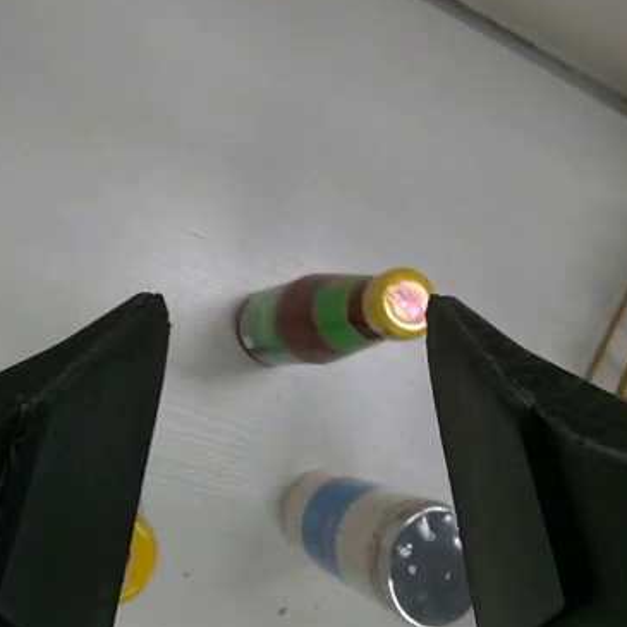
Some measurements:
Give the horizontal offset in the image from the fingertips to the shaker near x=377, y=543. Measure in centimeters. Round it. right by 3 cm
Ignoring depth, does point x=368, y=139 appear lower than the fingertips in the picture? no
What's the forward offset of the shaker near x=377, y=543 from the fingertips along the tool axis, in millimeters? 8 mm
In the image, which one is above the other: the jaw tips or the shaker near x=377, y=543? the jaw tips
